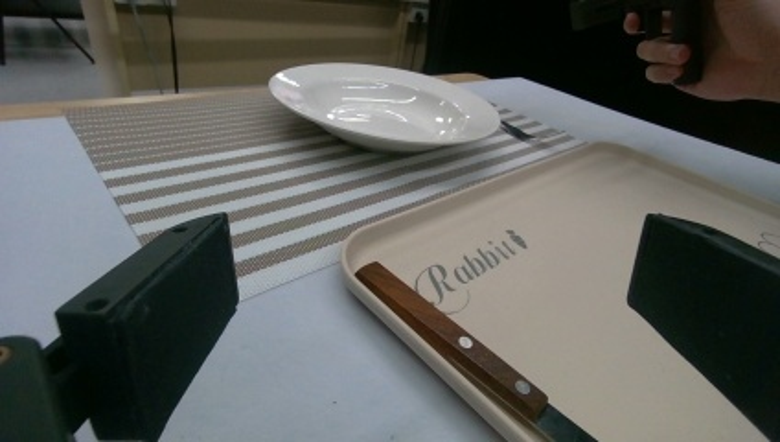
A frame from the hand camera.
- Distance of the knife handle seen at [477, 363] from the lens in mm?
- About 159 mm.
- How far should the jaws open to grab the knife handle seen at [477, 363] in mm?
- Somewhere near 14 mm.
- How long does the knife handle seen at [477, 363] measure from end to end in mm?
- Probably 96 mm.
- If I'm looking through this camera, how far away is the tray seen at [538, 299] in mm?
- Estimated at 216 mm.
